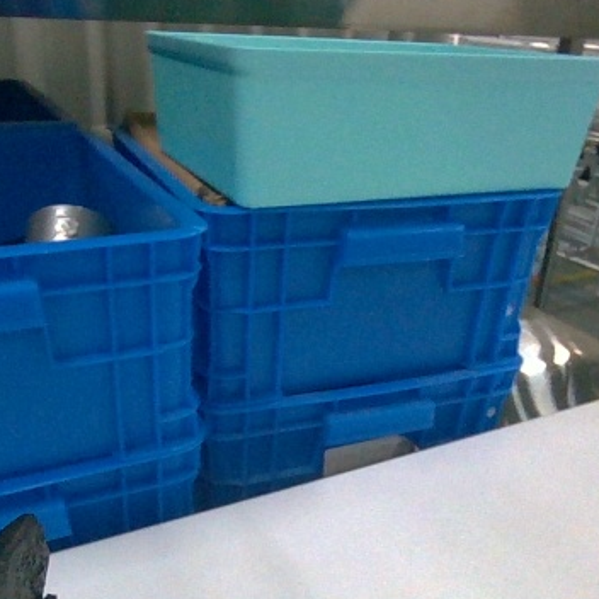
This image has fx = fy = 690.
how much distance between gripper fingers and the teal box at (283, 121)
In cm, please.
approx 39.7 cm
